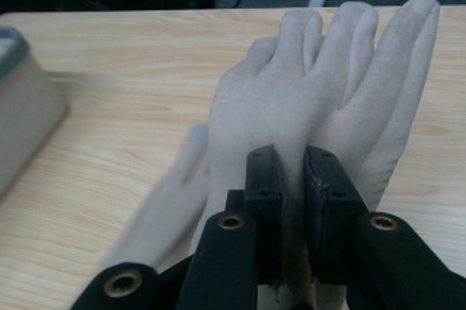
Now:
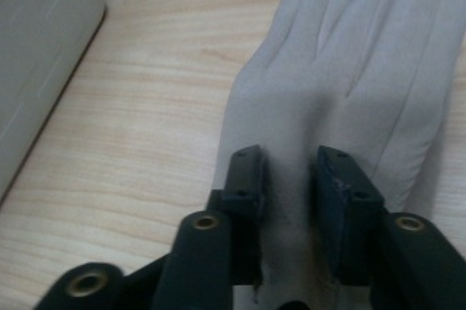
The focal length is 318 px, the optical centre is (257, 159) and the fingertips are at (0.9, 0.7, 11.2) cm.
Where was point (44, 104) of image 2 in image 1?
[10, 175]
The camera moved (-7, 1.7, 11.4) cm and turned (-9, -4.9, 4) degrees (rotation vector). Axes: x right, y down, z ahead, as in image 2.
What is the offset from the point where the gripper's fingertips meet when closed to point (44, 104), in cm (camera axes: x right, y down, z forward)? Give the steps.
Match in image 1: (10, 175)
Lens distortion: small
Without the rotation = (10, 175) rotated by (9, 4.9, -4) degrees = (51, 141)
Shift in y = 141 - 104 = 37 px
Pixels from centre = 141 - 159 = -18 px
Depth = (focal length · move down - pixels from centre · move ahead) / shift = (318 · 1.7 - (-18) · 11.4) / 37 = (540.6 - (-205.2)) / 37 = 745.8 / 37 = 20.2 cm
Right of the camera ≈ -13.7 cm
Down from the camera ≈ -3.6 cm
From the fingertips = (right, down, depth) - fingertips = (-13.7, -3.6, 20.2) - (0.9, 0.7, 11.2) = (-14.6, -4.3, 9.0) cm
Between the fingers? no
